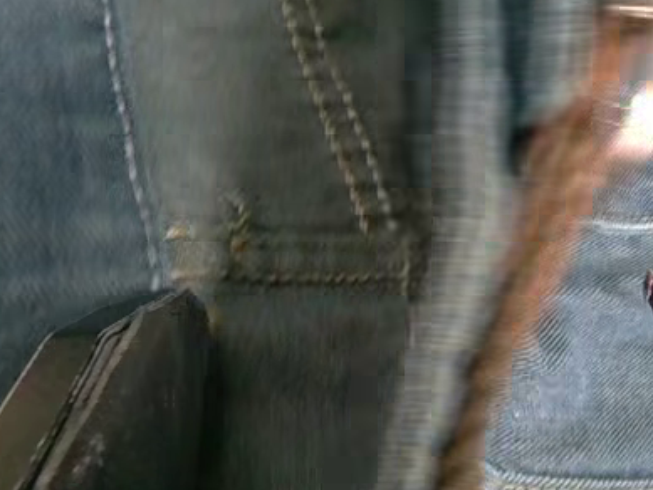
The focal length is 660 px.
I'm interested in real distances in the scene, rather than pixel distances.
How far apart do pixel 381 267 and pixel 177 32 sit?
2.23 inches

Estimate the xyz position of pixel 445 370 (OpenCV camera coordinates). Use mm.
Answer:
(15, 15, 80)

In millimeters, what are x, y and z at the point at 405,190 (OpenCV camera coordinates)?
(12, -9, 105)

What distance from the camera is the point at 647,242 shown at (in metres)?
0.154

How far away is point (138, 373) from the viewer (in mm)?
74

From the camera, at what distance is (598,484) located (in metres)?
0.128

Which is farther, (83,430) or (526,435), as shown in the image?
(526,435)

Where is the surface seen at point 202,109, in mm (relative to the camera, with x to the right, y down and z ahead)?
(-21, -23, 117)

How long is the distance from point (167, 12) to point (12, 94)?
3.1 centimetres

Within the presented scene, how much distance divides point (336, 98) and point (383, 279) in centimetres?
3.2

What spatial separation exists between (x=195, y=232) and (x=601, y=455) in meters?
0.092

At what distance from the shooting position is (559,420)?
128 millimetres

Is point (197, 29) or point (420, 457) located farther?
point (197, 29)

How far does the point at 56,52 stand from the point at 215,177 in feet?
0.104

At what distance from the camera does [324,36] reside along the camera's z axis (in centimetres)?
12.0

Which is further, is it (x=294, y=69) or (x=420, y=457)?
(x=294, y=69)

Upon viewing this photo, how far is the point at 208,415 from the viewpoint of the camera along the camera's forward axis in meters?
0.097

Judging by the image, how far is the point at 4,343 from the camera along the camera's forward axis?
0.306 ft

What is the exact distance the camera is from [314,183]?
4.30 inches

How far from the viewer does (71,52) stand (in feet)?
0.367
